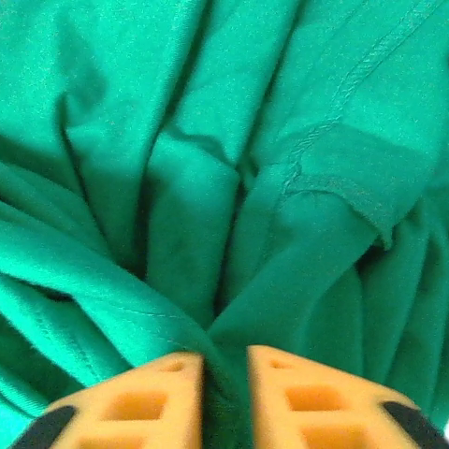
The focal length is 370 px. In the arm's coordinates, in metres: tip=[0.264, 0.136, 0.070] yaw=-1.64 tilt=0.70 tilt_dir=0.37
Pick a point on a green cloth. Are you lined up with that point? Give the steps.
Green cloth: pixel (158, 178)
Where the gripper would land if it went straight down: (227, 363)
Offset right in the image ≈ -0.035 m
Offset up in the image ≈ 0.062 m
Image right, in the arm's axes = (cos(yaw), sin(yaw)) = (cos(-1.64), sin(-1.64)) = (-0.069, -0.998)
Image up, in the arm's axes = (-sin(yaw), cos(yaw)) = (0.998, -0.069)
Move = offset right × image right + offset up × image up = -0.035 × (-0.069, -0.998) + 0.062 × (0.998, -0.069) = (0.064, 0.031) m
New position = tip + move = (0.264, 0.136) + (0.064, 0.031) = (0.328, 0.167) m
Length of the move = √(0.064² + 0.031²) = 0.071 m
Lined up (within 0.02 m)? 0.071 ≥ 0.02, so no
